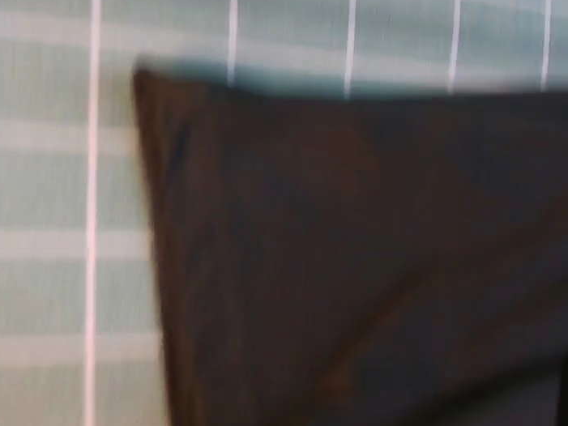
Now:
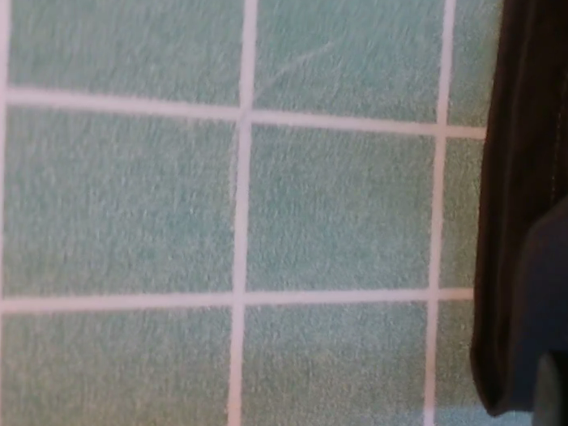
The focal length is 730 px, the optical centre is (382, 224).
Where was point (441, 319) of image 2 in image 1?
out of view
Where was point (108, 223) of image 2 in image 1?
out of view
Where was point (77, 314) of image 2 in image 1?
out of view
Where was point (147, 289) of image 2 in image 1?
out of view
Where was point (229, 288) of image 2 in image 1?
out of view
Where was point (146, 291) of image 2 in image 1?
out of view
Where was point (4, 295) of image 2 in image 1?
out of view
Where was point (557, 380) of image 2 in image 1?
on the gripper
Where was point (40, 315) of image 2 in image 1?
out of view
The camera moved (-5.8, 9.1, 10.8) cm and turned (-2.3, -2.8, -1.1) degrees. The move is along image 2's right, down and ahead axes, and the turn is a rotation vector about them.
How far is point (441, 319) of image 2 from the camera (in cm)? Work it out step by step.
In image 1: out of view, so can't triangulate
Estimated depth ~ 18.0 cm
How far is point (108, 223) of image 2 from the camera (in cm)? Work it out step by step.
In image 1: out of view, so can't triangulate
Estimated depth ~ 15.0 cm
